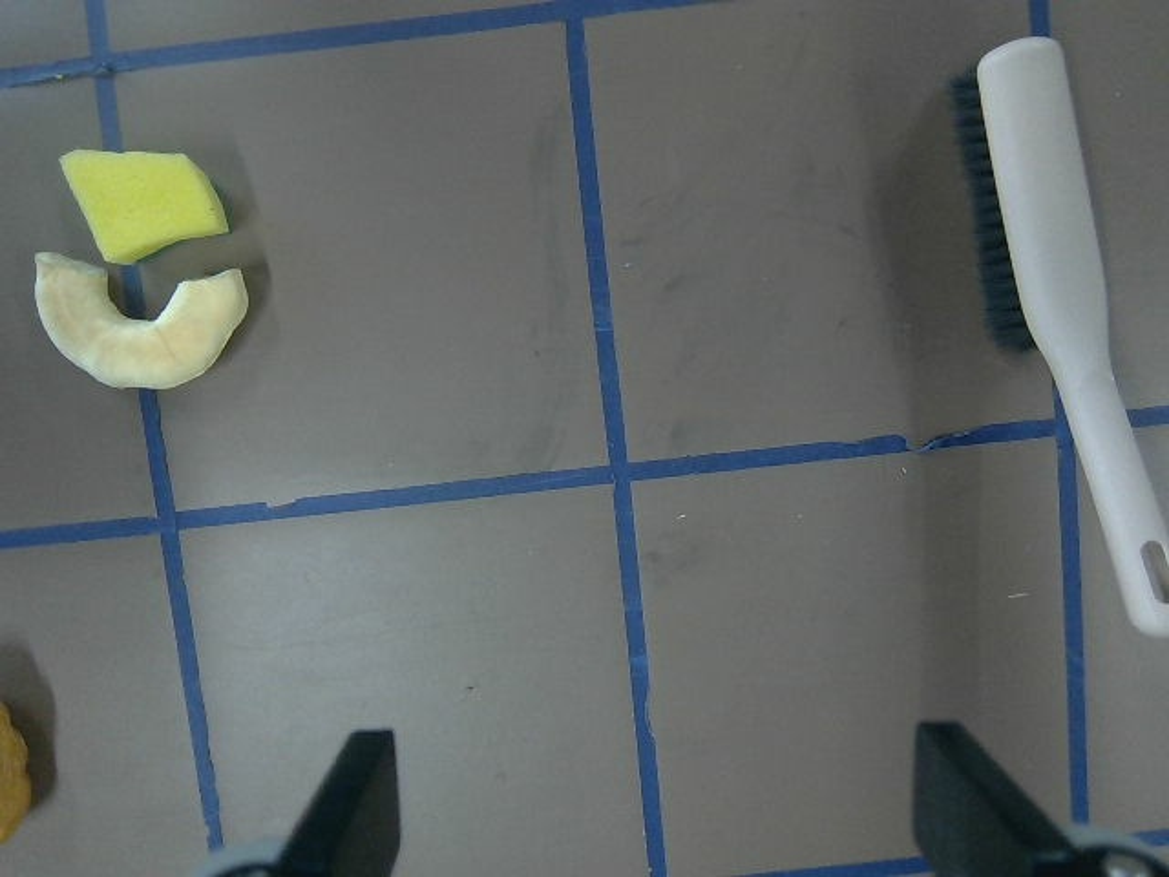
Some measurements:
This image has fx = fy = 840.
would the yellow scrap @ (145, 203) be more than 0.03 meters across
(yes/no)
yes

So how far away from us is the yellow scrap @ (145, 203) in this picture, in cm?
42 centimeters

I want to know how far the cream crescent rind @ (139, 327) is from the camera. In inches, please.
17 inches

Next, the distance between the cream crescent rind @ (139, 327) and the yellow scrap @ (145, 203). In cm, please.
6 centimeters

